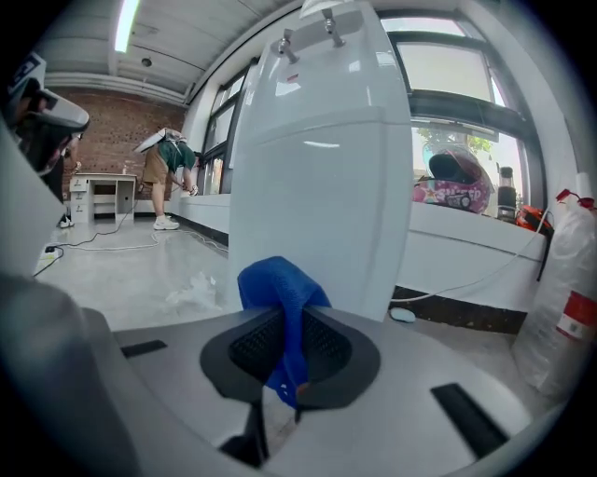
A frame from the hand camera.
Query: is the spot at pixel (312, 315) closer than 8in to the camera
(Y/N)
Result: Y
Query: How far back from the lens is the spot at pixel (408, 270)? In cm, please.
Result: ~39cm
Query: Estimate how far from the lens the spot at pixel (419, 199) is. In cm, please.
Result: ~42cm
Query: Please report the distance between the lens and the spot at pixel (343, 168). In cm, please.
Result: ~14cm
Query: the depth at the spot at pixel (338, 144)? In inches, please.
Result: ~6in
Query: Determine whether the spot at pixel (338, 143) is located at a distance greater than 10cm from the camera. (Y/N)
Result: Y
